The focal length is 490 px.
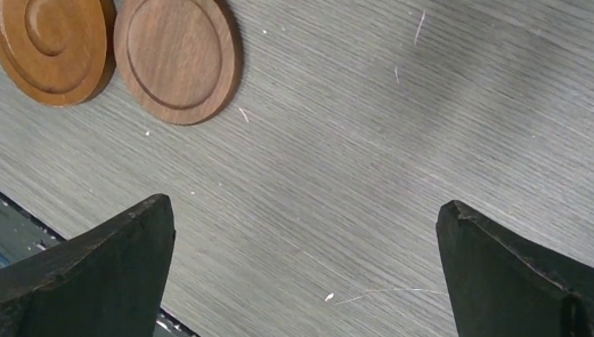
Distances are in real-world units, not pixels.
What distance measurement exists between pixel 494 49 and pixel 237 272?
21.3 cm

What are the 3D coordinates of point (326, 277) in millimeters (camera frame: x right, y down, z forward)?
(19, 67, 307)

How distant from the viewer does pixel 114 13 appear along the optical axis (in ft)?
1.017

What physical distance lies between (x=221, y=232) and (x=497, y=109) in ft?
0.622

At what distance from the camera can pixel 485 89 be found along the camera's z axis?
0.234m

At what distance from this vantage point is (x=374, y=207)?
278 mm

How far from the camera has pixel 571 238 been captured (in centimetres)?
23.8

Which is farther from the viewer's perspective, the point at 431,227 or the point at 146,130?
the point at 146,130

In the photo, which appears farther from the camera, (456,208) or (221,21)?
(221,21)

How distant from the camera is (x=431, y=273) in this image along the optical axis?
0.276 metres

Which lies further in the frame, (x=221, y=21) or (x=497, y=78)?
(x=221, y=21)

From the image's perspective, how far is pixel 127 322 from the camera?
0.378 ft

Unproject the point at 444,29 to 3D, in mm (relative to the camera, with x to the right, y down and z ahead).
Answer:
(71, -67, 233)

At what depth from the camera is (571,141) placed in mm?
224

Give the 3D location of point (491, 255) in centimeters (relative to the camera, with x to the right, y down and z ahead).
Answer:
(4.2, 1.9, 10.5)

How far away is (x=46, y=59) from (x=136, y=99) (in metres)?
0.072

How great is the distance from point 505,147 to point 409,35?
0.072 metres

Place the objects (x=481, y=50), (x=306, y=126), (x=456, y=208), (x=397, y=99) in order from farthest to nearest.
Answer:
(x=306, y=126) → (x=397, y=99) → (x=481, y=50) → (x=456, y=208)

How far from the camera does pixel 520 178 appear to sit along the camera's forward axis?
239mm

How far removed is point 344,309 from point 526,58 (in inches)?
7.07

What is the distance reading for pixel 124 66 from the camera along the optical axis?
12.26 inches

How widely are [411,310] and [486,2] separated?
0.572ft

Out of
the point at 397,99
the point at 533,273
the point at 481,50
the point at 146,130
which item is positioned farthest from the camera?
the point at 146,130
